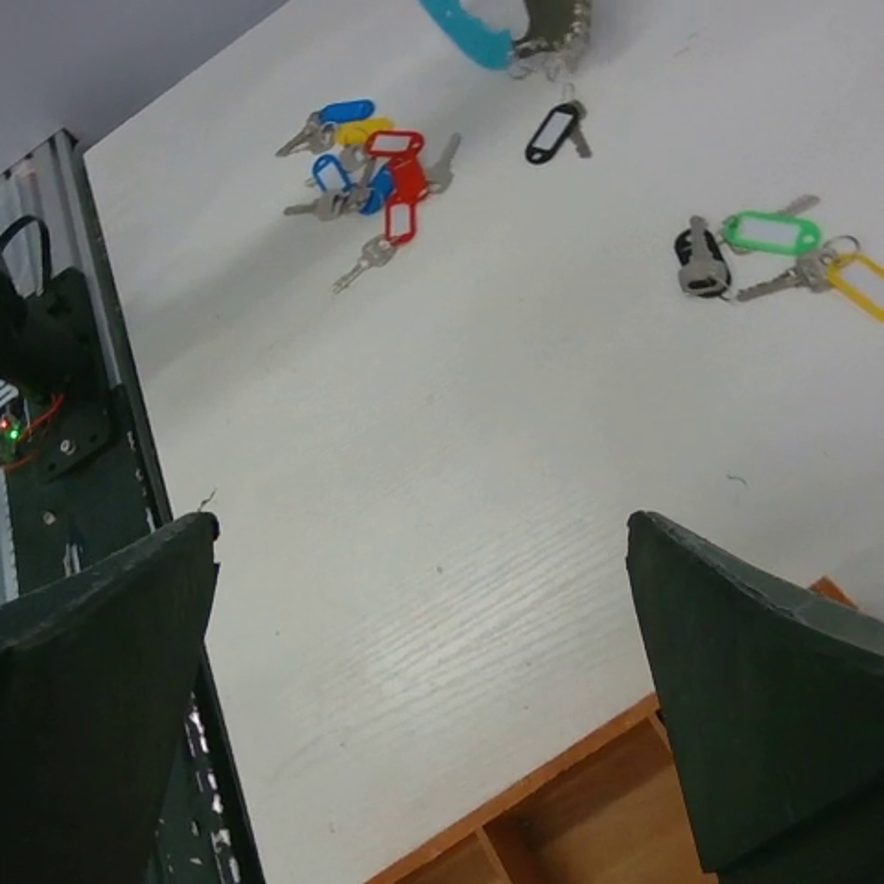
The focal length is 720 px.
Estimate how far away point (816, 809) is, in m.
0.078
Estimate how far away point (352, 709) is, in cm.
38.0
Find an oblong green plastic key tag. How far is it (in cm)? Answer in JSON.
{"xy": [759, 231], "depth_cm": 39.5}
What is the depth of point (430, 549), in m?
0.399
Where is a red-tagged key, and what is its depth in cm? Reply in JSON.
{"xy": [387, 142], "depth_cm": 53.5}
